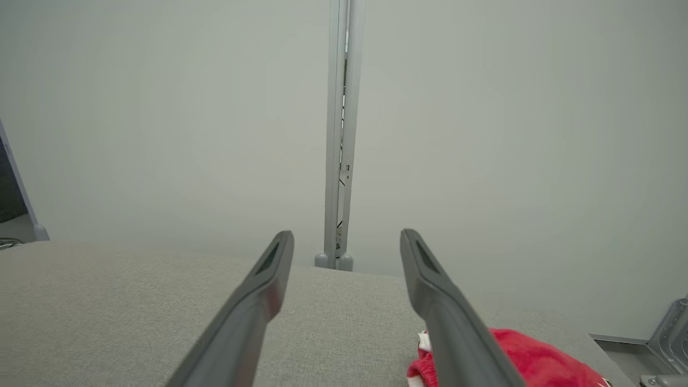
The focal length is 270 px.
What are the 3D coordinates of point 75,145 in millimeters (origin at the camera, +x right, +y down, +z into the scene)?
(-759, -197, 724)

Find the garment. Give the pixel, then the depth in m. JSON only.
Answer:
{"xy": [532, 363], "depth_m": 0.230}

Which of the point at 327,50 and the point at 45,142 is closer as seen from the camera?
the point at 327,50

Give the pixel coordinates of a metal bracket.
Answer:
[669,334]

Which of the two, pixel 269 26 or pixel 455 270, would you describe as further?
pixel 455 270

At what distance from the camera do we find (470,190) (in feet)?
2.200

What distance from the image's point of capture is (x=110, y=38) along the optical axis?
621mm

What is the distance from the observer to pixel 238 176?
72.1 cm

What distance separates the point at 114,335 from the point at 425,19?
77.3 centimetres

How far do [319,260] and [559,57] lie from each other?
75.8 centimetres

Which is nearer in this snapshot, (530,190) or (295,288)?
(295,288)

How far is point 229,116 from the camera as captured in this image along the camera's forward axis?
0.671m

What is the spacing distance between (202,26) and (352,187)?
52.2 cm

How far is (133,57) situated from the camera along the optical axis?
0.634 meters

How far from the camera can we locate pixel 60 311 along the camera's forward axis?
33.6 centimetres

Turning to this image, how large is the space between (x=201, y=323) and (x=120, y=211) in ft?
2.257

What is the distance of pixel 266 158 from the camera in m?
0.699

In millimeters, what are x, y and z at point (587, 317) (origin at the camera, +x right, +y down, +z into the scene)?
(723, 302, 741)

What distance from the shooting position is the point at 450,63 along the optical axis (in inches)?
23.01
